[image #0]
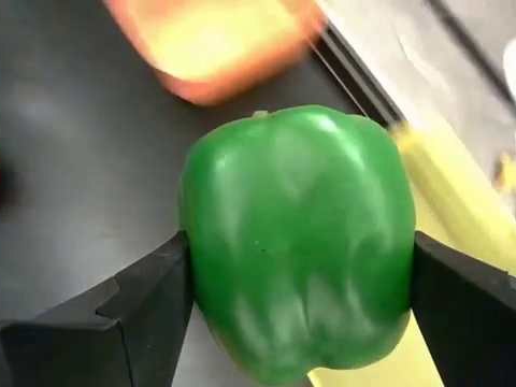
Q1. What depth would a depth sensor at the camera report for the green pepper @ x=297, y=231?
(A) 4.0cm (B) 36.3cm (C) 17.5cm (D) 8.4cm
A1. D

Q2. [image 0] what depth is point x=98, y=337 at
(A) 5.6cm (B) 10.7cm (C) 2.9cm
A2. A

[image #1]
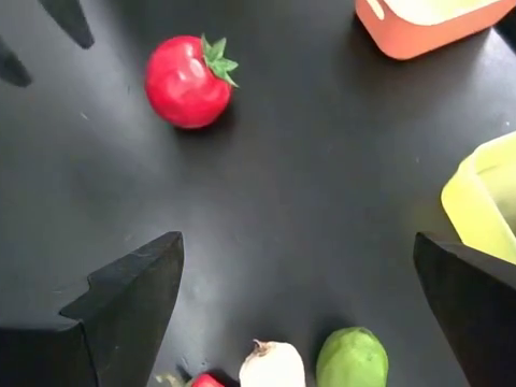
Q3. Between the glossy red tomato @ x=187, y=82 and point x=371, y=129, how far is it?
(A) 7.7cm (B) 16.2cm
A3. B

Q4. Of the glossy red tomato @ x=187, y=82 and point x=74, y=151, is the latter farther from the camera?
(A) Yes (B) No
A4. A

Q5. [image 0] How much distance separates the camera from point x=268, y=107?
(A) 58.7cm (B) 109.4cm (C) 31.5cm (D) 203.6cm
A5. C

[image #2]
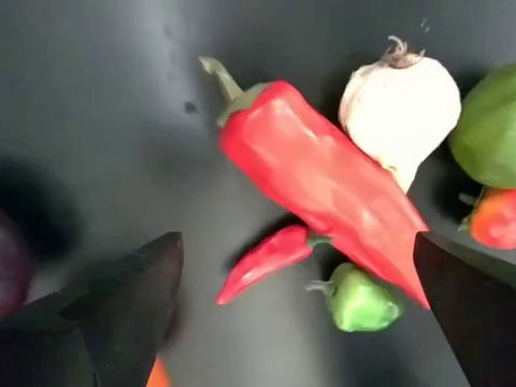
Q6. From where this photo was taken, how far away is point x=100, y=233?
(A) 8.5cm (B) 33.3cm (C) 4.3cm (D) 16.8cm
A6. D

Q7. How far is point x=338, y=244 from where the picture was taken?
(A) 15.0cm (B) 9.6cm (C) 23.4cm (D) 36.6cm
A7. A

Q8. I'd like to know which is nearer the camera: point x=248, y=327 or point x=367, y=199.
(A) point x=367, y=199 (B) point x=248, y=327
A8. A

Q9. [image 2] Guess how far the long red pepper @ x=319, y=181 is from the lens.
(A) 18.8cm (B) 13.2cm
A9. B

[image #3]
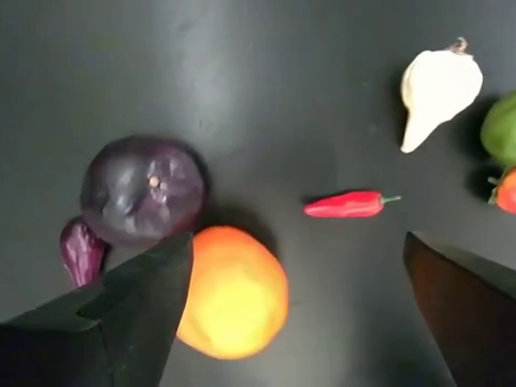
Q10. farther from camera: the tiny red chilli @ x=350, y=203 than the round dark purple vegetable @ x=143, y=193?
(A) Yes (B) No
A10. A

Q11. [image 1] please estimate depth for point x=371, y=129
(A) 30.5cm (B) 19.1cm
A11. A

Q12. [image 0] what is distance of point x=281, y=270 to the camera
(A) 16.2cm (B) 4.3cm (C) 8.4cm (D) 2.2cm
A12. C

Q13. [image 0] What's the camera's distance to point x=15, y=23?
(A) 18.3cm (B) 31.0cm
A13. B

